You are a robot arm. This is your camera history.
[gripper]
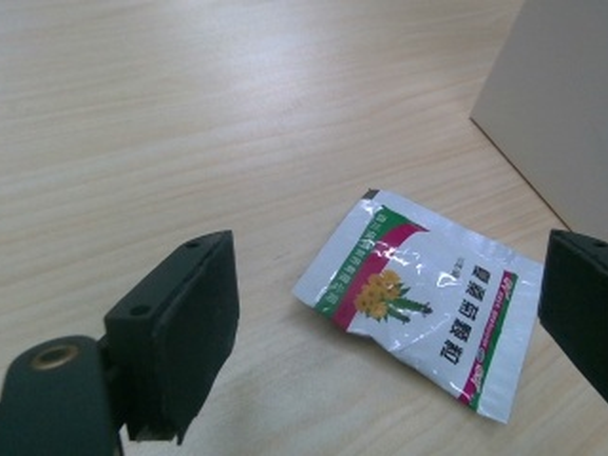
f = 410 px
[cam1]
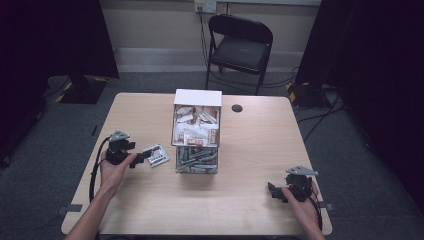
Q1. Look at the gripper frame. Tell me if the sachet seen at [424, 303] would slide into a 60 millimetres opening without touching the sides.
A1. nope

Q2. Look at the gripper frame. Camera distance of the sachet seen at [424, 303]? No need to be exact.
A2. Somewhere near 154 millimetres.

